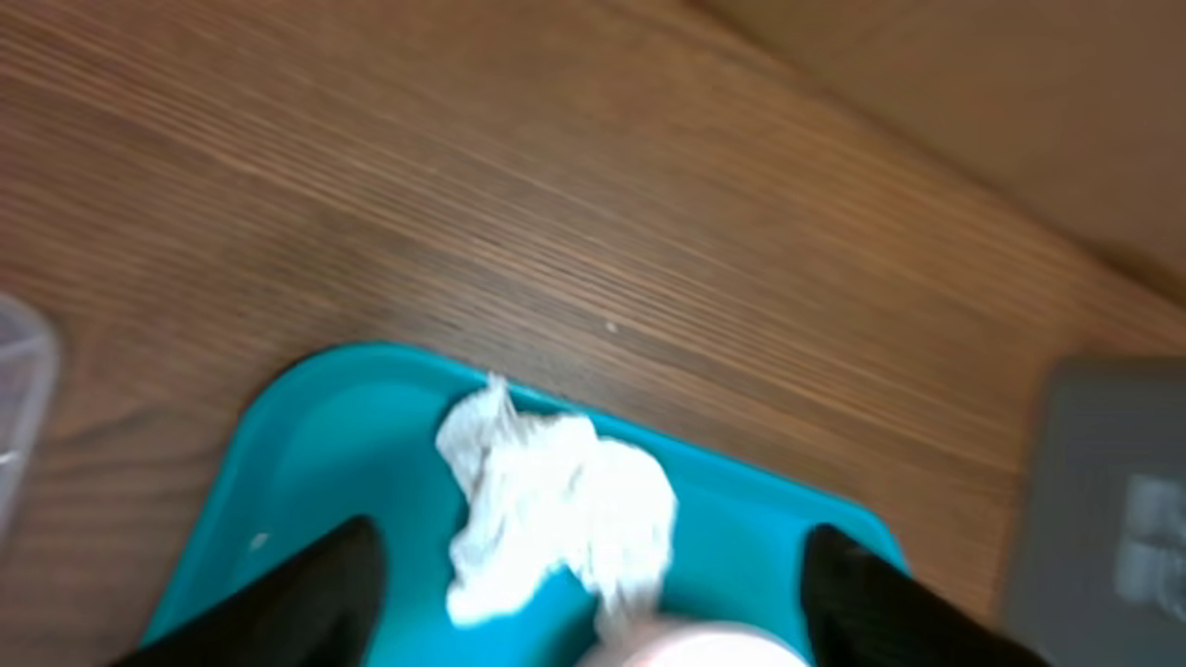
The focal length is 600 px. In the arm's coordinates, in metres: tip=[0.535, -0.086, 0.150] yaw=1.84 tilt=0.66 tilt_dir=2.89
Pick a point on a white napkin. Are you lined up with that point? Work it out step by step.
White napkin: at (569, 497)
Going straight down, the gripper lands at: (457, 460)
Error right in the image ≈ 0.042 m
Error up in the image ≈ -0.014 m
Image right, in the arm's axes = (cos(yaw), sin(yaw)) = (cos(1.84), sin(1.84)) = (-0.266, 0.964)
Image up, in the arm's axes = (-sin(yaw), cos(yaw)) = (-0.964, -0.266)
Move = error right × image right + error up × image up = 0.042 × (-0.266, 0.964) + (-0.014) × (-0.964, -0.266) = (0.002, 0.044) m
New position = tip + move = (0.535, -0.086) + (0.002, 0.044) = (0.537, -0.042) m
Distance to move = √(0.002² + 0.044²) = 0.044 m
Lined up (within 0.02 m)? 0.044 ≥ 0.02, so no
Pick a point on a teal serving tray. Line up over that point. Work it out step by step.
Teal serving tray: at (330, 456)
Going straight down, the gripper lands at: (457, 460)
Error right in the image ≈ -0.045 m
Error up in the image ≈ 0.002 m
Image right, in the arm's axes = (cos(yaw), sin(yaw)) = (cos(1.84), sin(1.84)) = (-0.266, 0.964)
Image up, in the arm's axes = (-sin(yaw), cos(yaw)) = (-0.964, -0.266)
Move = error right × image right + error up × image up = -0.045 × (-0.266, 0.964) + 0.002 × (-0.964, -0.266) = (0.010, -0.044) m
New position = tip + move = (0.535, -0.086) + (0.010, -0.044) = (0.545, -0.130) m
Distance to move = √(0.010² + (-0.044)²) = 0.045 m
Lined up before the move (within 0.02 m)? 0.045 ≥ 0.02, so no
